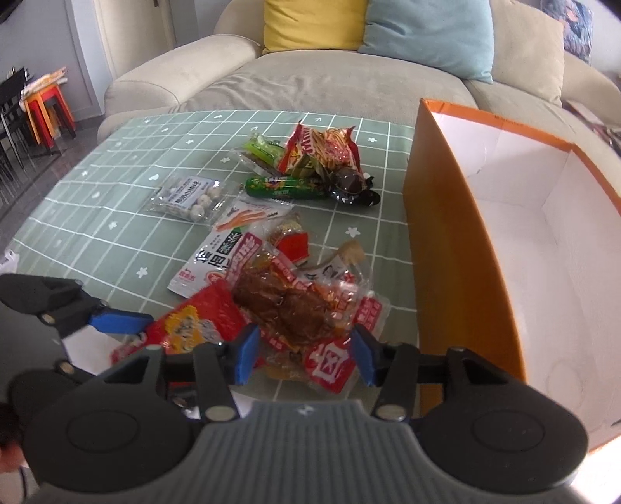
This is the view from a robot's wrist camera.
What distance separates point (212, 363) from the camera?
3 inches
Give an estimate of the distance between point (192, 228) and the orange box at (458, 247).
10 inches
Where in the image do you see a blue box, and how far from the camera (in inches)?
This image doesn't seem to have a blue box in it.
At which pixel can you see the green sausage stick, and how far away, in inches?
(285, 189), 12 inches
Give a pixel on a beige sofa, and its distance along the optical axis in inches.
(310, 83), 22 inches
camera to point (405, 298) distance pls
9 inches
